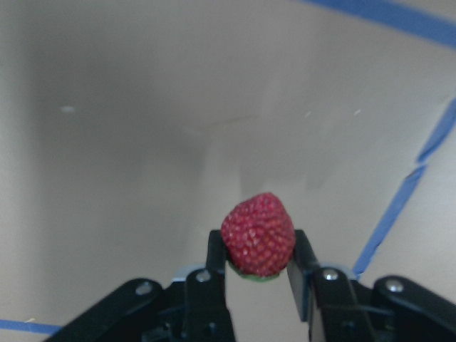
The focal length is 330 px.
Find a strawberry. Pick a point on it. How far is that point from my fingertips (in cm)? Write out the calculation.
Where the fingertips would meet: at (257, 250), depth ≈ 15.9 cm
Strawberry: at (258, 238), depth ≈ 13.5 cm
Ahead = object depth - fingertip depth = 13.5 - 15.9 = -2.4 cm
Right of the fingertips ≈ -0.1 cm
Down from the fingertips ≈ -1.1 cm
Total distance = √(ahead² + right² + down²) = √((-2.4)² + (-0.1)² + (-1.1)²) = 2.6 cm
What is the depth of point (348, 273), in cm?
11.6
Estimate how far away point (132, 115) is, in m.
0.162
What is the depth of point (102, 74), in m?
0.152
